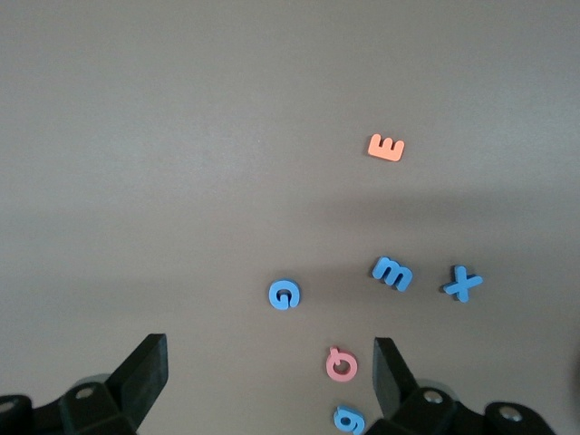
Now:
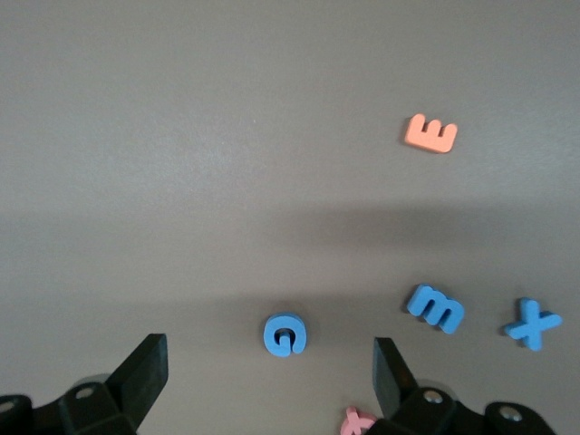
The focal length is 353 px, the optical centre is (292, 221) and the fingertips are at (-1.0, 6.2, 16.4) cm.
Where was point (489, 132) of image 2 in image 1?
[429, 145]
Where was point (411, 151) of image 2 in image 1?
[372, 160]
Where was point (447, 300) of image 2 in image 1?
[400, 267]
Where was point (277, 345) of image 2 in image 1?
[278, 302]
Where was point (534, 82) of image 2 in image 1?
[461, 107]
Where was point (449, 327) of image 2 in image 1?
[402, 287]
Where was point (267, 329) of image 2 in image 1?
[271, 290]
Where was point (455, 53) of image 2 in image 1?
[403, 87]
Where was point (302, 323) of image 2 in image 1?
[296, 285]
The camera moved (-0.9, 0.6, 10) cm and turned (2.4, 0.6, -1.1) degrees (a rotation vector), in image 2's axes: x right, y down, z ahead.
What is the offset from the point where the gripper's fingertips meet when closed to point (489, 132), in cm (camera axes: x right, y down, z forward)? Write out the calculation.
Match in image 1: (429, 145)
Lens distortion: small
With the camera's turn undone = (429, 145) rotated by (-2.4, -0.6, 1.1) degrees = (425, 163)
Shift in x = 425 − 489 = -64 px
Pixels from centre = 425 − 292 = 133 px
Depth = (focal length × move right − pixels from centre × move ahead) / shift = (353 × (-0.9) − 133 × 10) / (-64) = (-317.7 − 1330) / (-64) = -1647.7 / (-64) = 25.7 cm
Right of the camera ≈ 14.5 cm
Down from the camera ≈ -6.6 cm
From the fingertips = (right, down, depth) − fingertips = (14.5, -6.6, 25.7) − (-1.0, 6.2, 16.4) = (15.5, -12.8, 9.3) cm
Between the fingers? no
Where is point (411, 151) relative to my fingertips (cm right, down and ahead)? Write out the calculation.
Match in image 1: (372, 160)
Lens distortion: small
With the camera's turn undone = (372, 160) rotated by (-2.4, -0.6, 1.1) degrees = (369, 177)
Shift in x = 369 − 411 = -42 px
Pixels from centre = 369 − 292 = 77 px
Depth = (focal length × move right − pixels from centre × move ahead) / shift = (353 × (-0.9) − 77 × 10) / (-42) = (-317.7 − 770) / (-42) = -1087.7 / (-42) = 25.9 cm
Right of the camera = (x − centre x) × depth / focal length = (411 − 292) × 25.9 / 353 = 8.7 cm
Down from the camera = (y − centre y) × depth / focal length = (151 − 221) × 25.9 / 353 = -5.1 cm
From the fingertips = (right, down, depth) − fingertips = (8.7, -5.1, 25.9) − (-1.0, 6.2, 16.4) = (9.7, -11.3, 9.5) cm
Between the fingers? no
